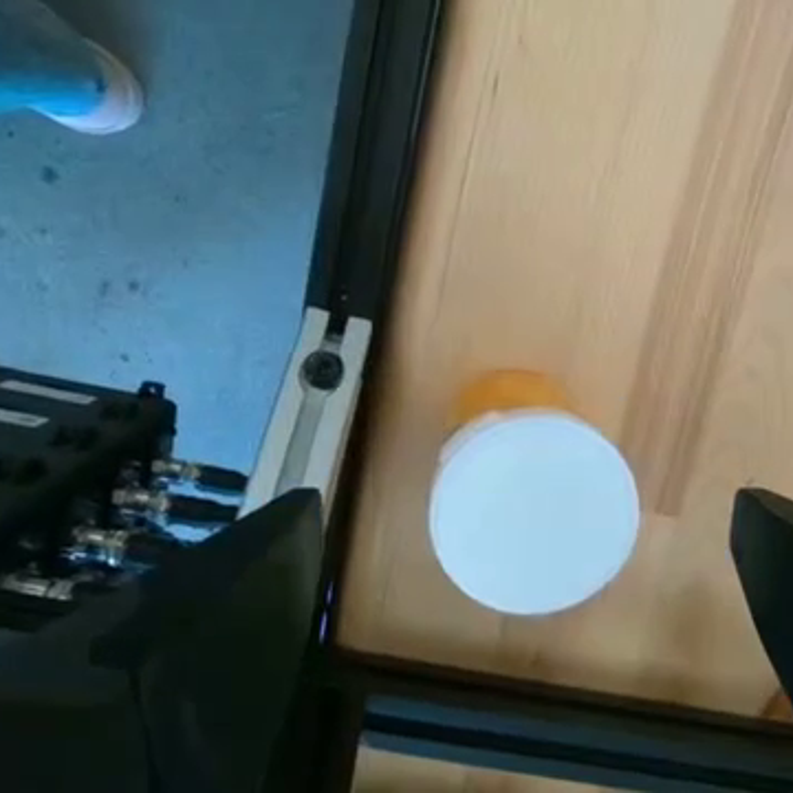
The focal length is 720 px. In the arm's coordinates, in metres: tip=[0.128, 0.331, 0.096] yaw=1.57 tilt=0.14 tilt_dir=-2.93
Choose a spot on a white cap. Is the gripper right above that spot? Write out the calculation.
White cap: pixel (534, 498)
Going straight down, the gripper lands at: (534, 443)
Offset right in the picture ~ 0.000 m
Offset up in the picture ~ -0.012 m
Picture right, in the arm's axes = (cos(yaw), sin(yaw)) = (cos(1.57), sin(1.57)) = (0.001, 1.000)
Picture up, in the arm's axes = (-sin(yaw), cos(yaw)) = (-1.000, 0.001)
Move = offset right * picture right + offset up * picture up = 0.000 * (0.001, 1.000) + (-0.012) * (-1.000, 0.001) = (0.012, 0.000) m
Target = tip + move = (0.128, 0.331) + (0.012, 0.000) = (0.140, 0.331) m
Distance to move = sqrt(0.012**2 + 0.000**2) = 0.012 m
Lined up (within 0.02 m)? 0.012 < 0.02, so yes
